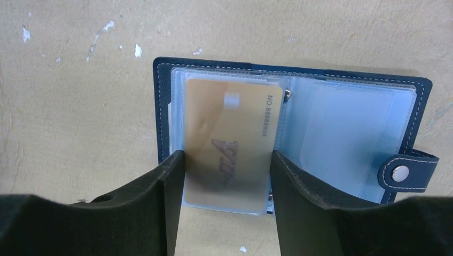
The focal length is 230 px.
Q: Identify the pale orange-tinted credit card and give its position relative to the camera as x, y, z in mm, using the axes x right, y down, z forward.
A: (1, -13, 131)
